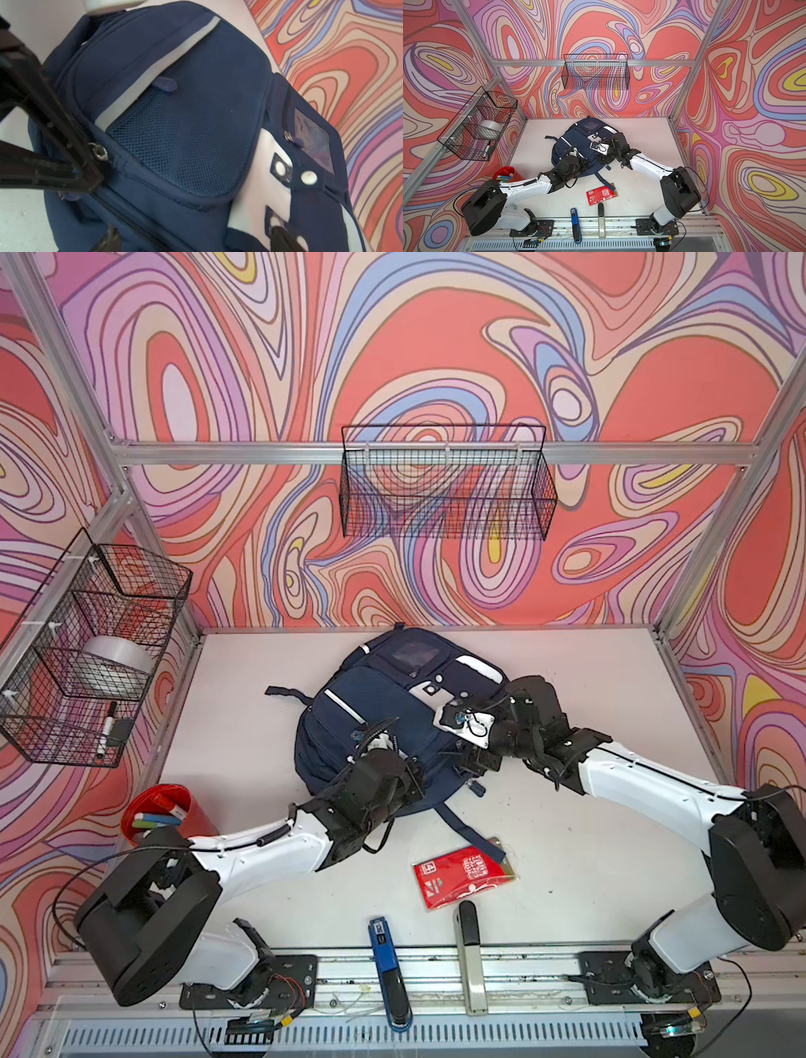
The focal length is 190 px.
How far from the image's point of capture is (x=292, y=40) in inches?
20.09

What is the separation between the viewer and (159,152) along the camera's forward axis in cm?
13.9

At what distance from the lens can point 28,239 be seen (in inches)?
6.84

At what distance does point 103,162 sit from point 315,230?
0.227m

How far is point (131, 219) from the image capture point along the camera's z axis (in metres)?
0.133

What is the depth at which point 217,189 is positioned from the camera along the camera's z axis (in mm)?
145

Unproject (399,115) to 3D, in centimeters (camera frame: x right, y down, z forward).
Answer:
(36.2, -1.8, 34.5)

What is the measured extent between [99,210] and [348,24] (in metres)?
0.537

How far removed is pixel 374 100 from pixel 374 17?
150mm

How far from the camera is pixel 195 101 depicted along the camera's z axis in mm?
180

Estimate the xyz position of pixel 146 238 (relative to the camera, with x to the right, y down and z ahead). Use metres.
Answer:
(-0.039, 0.075, 0.131)

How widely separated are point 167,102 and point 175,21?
0.107 meters

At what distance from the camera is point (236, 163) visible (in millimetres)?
167

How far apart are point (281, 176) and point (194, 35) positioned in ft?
0.597

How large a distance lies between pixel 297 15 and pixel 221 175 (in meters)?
0.514

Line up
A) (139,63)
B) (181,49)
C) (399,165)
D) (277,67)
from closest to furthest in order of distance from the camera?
(139,63) → (181,49) → (399,165) → (277,67)

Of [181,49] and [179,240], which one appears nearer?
[179,240]

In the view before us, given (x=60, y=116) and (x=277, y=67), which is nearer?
(x=60, y=116)

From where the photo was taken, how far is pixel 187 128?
16.0 cm

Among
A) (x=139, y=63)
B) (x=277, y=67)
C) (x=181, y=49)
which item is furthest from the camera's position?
(x=277, y=67)

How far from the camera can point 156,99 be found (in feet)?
0.524

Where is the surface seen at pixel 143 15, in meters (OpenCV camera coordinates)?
(-0.061, -0.107, 0.199)
